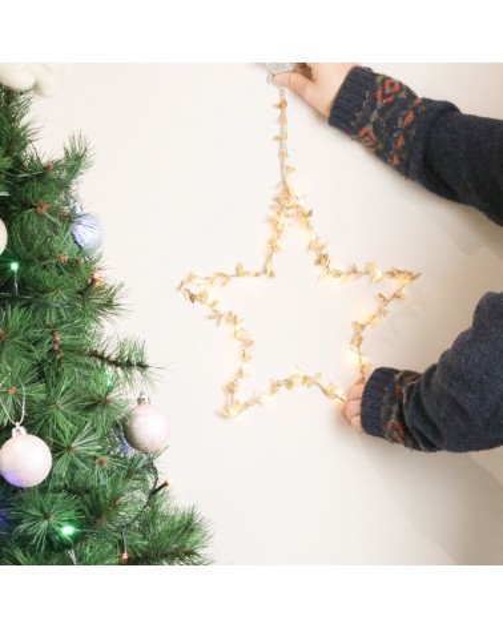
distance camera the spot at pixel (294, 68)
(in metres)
Around 1.80 metres
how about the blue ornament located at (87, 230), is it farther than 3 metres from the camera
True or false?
False
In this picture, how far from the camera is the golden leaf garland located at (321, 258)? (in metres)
Around 1.81 metres
